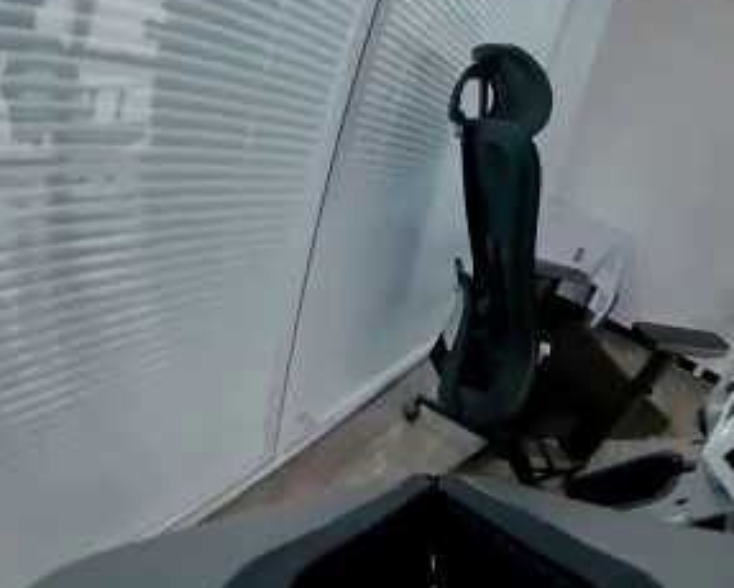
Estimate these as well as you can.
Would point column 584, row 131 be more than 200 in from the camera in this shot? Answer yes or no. no
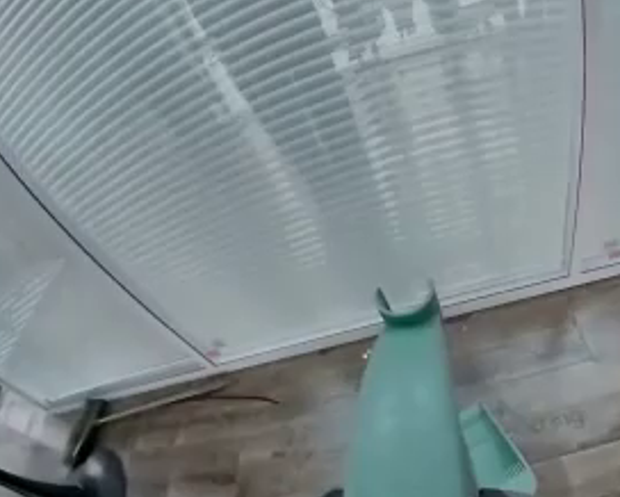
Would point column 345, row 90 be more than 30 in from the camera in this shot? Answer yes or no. no
